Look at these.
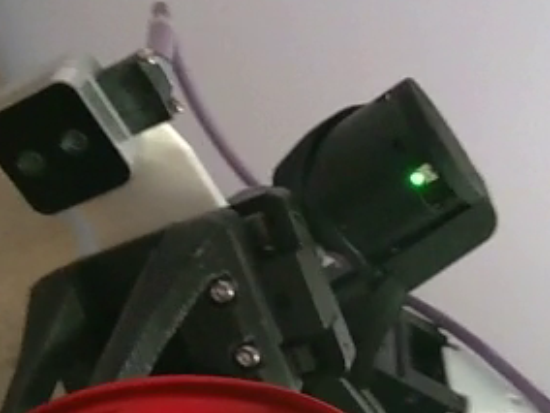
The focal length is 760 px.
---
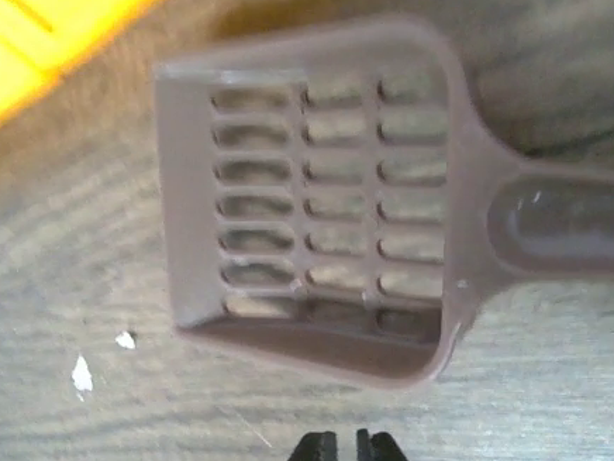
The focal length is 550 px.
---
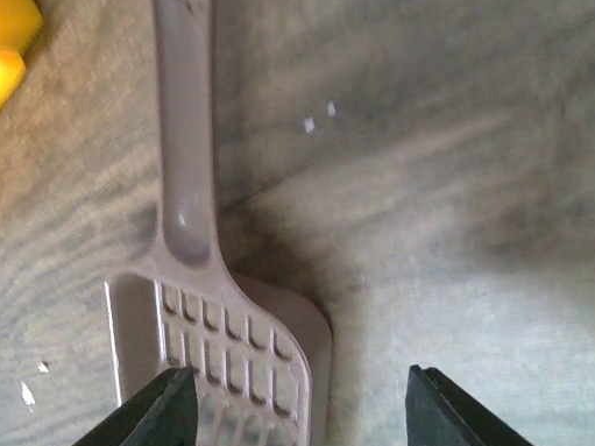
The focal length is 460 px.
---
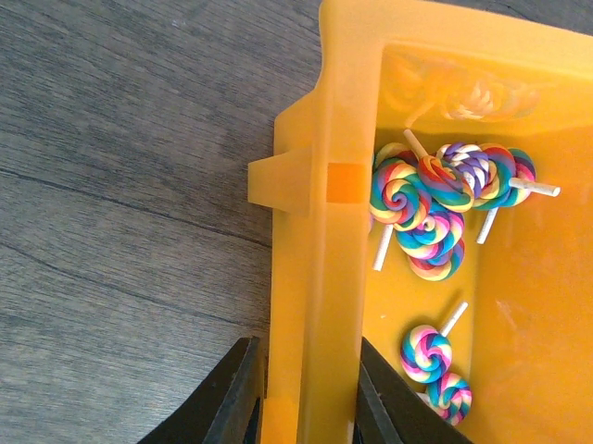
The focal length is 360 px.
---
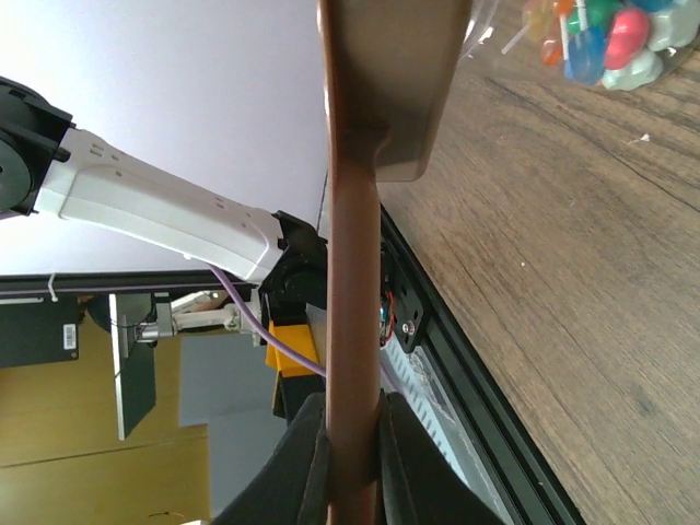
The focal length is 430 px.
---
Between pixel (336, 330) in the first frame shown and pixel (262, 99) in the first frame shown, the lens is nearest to pixel (336, 330) in the first frame shown.
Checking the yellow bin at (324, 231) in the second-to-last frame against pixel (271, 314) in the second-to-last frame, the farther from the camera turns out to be pixel (271, 314) in the second-to-last frame.
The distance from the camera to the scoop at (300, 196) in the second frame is 0.17 m.
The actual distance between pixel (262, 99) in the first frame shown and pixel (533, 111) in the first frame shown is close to 0.23 m.
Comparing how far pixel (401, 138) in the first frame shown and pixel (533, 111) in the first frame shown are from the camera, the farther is pixel (533, 111) in the first frame shown.
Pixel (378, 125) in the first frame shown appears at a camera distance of 0.30 m.
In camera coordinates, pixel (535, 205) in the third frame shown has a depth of 0.10 m.
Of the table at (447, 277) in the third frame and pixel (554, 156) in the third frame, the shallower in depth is pixel (554, 156) in the third frame.
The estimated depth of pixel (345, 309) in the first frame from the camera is 0.31 m.
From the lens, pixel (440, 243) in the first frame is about 0.31 m away.
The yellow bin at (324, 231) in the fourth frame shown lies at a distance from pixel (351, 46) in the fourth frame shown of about 0.03 m.
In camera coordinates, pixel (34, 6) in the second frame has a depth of 0.17 m.
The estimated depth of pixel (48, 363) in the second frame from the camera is 0.28 m.
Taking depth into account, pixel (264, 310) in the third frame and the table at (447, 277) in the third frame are 0.05 m apart.
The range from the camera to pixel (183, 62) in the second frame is 0.17 m.
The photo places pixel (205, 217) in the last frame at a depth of 0.37 m.
